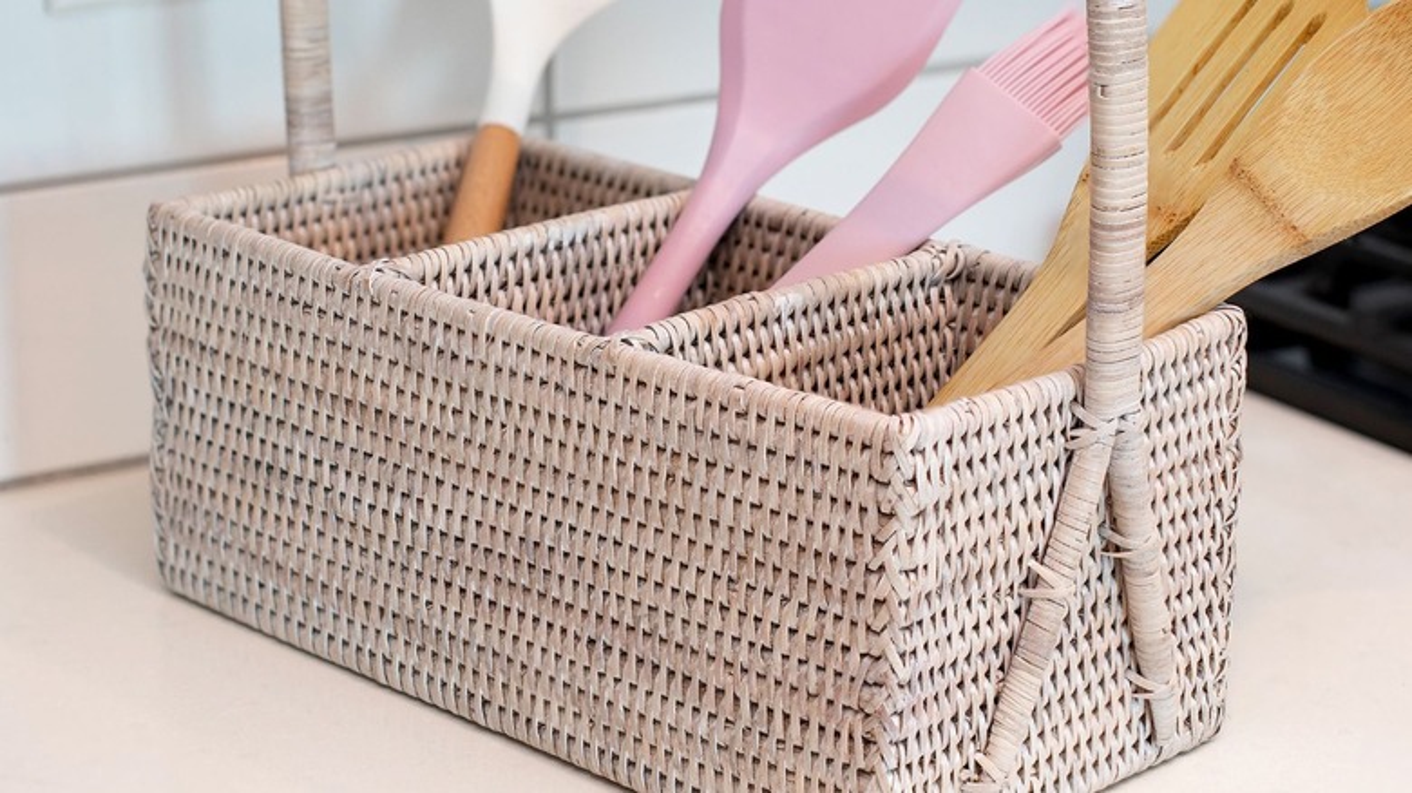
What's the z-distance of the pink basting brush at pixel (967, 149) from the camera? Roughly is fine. approximately 1.04m
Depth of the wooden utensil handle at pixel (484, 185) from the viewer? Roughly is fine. approximately 1.18m
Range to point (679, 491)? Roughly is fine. approximately 0.96m
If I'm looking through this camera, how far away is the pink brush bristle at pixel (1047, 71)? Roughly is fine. approximately 1.04m
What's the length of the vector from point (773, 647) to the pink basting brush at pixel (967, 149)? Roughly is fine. approximately 0.19m
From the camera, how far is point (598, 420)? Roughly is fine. approximately 0.97m
